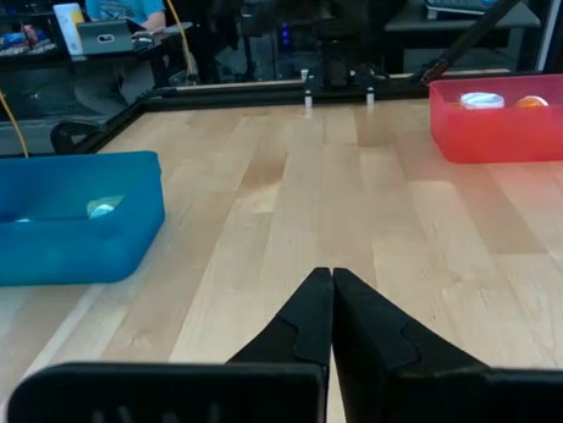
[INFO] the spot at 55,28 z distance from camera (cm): 210
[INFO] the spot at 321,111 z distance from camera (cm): 69
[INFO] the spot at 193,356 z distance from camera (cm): 26
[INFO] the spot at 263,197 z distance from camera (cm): 44
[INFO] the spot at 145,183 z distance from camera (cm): 36
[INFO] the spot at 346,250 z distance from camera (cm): 34
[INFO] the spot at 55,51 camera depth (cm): 208
